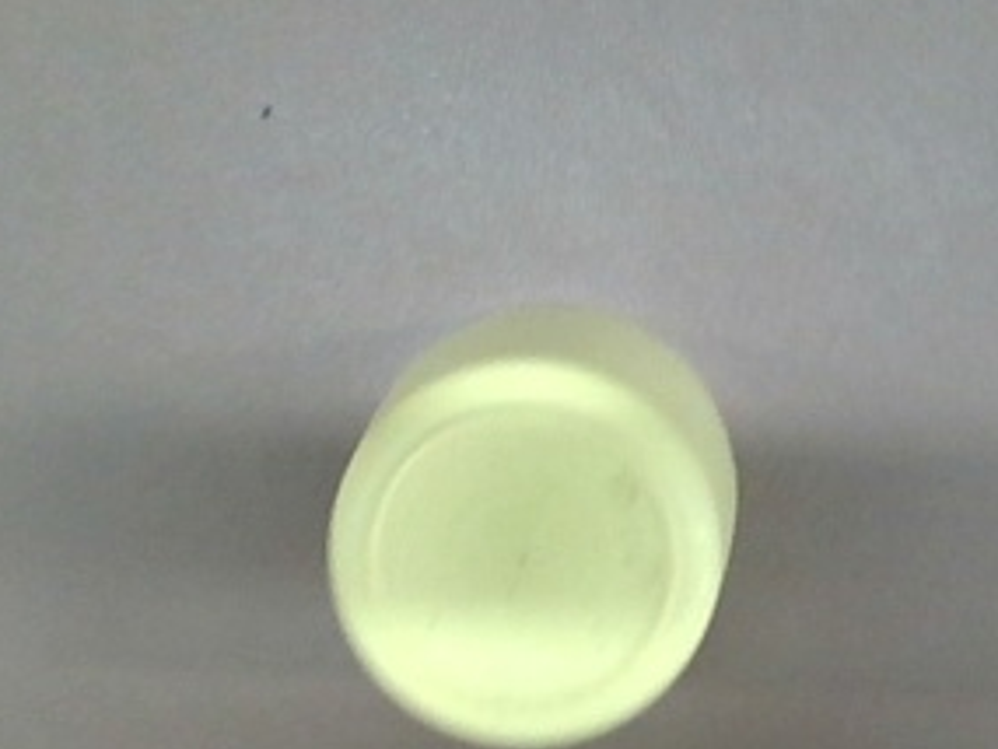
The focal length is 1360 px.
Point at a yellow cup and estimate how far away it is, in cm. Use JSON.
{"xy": [527, 537], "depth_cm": 19.0}
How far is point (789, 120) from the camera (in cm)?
26.3
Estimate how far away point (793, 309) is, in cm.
26.9
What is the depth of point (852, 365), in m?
0.270
